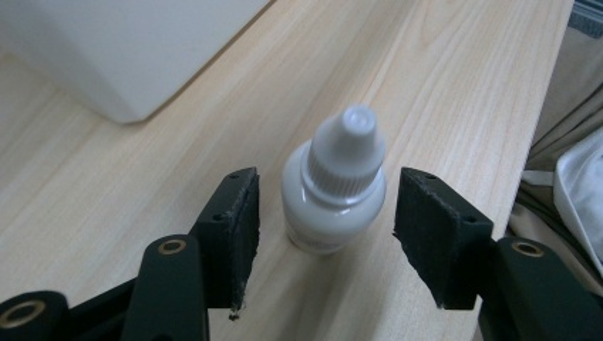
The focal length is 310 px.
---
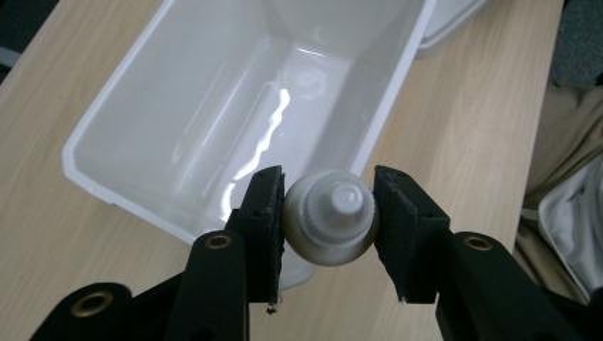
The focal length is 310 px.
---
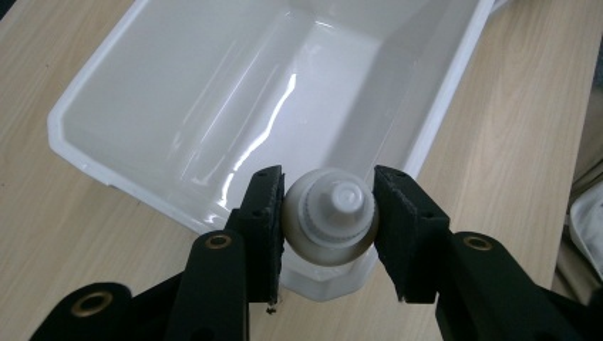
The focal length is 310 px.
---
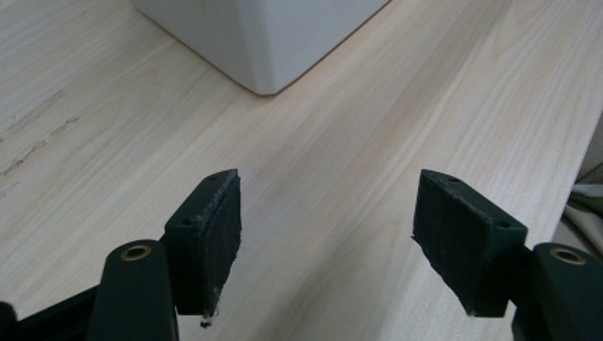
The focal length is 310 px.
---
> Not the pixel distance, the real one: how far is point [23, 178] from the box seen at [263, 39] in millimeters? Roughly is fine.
Approx. 161 mm.
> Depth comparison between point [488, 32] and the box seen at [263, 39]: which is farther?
Point [488, 32].
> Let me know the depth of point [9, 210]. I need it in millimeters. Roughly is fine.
Approx. 169 mm.
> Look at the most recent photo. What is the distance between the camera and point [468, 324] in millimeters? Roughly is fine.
Approx. 140 mm.
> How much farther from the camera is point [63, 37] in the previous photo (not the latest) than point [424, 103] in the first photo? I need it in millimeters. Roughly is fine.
178 mm.
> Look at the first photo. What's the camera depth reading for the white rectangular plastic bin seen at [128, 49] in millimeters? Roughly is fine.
Approx. 111 mm.
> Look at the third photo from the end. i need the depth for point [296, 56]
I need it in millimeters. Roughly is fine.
Approx. 349 mm.
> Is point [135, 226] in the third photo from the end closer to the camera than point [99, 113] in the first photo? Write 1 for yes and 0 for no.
0
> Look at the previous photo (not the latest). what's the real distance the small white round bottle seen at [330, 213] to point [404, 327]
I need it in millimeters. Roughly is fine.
Approx. 208 mm.
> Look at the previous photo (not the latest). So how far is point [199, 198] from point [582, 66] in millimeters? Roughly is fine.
Approx. 380 mm.
